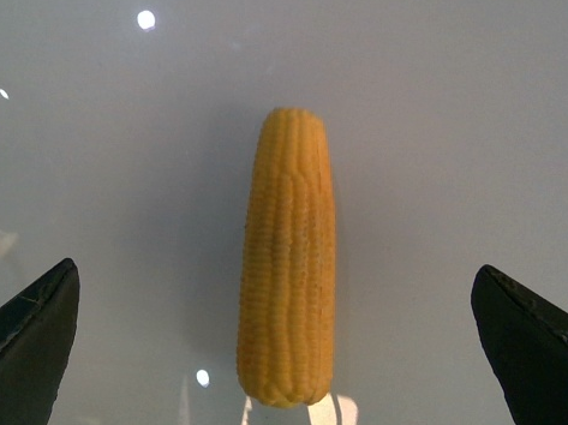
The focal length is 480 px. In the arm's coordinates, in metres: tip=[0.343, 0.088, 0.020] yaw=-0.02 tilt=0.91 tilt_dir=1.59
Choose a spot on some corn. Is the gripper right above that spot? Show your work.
Corn: pixel (290, 257)
Spot straight below the gripper: (262, 328)
Offset right in the picture ~ 0.013 m
Offset up in the picture ~ 0.033 m
Picture right, in the arm's axes = (cos(yaw), sin(yaw)) = (cos(-0.02), sin(-0.02)) = (1.000, -0.020)
Picture up, in the arm's axes = (-sin(yaw), cos(yaw)) = (0.020, 1.000)
Move = offset right * picture right + offset up * picture up = 0.013 * (1.000, -0.020) + 0.033 * (0.020, 1.000) = (0.014, 0.033) m
Target = tip + move = (0.343, 0.088) + (0.014, 0.033) = (0.357, 0.121) m
Length of the move = sqrt(0.014**2 + 0.033**2) = 0.036 m
Lined up (within 0.02 m)? 0.036 >= 0.02, so no
